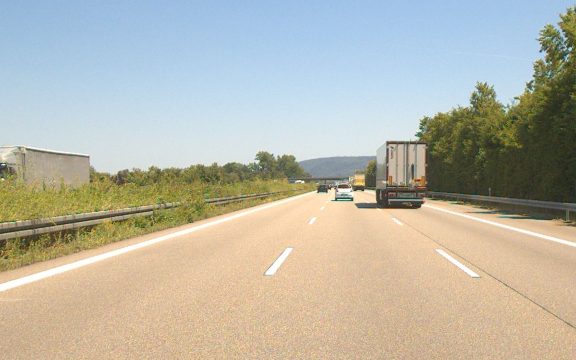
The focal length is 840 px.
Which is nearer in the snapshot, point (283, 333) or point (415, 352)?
point (415, 352)

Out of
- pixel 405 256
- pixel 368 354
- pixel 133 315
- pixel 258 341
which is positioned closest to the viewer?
pixel 368 354

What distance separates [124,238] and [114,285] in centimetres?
981

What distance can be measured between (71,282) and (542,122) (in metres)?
39.4

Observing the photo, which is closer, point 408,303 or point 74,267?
point 408,303

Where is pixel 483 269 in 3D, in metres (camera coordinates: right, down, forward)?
(3.53, 1.54, 14.93)

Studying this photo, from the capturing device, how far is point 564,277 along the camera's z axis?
1365 cm

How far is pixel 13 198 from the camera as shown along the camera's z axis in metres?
17.2

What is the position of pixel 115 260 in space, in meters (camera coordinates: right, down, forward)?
(-3.37, 1.49, 16.88)

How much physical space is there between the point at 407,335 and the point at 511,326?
4.20 feet

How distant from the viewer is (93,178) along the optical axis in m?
26.1

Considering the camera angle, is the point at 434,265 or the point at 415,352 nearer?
the point at 415,352

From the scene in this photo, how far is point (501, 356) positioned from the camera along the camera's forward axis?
7.43 metres

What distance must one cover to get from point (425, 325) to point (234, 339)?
2.11 m

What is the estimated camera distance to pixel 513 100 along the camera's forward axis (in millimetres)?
65835

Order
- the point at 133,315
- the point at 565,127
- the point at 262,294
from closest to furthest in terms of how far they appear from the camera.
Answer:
1. the point at 133,315
2. the point at 262,294
3. the point at 565,127

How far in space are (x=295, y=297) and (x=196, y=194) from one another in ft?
84.1

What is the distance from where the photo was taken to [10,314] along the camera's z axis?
9.89 meters

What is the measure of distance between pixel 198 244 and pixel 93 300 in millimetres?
9634

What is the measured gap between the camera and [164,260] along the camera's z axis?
54.7 ft

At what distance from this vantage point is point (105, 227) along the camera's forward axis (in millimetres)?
22246

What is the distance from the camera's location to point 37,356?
25.2 ft

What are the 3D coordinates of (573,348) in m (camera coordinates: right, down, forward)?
(2.68, 1.51, 7.74)
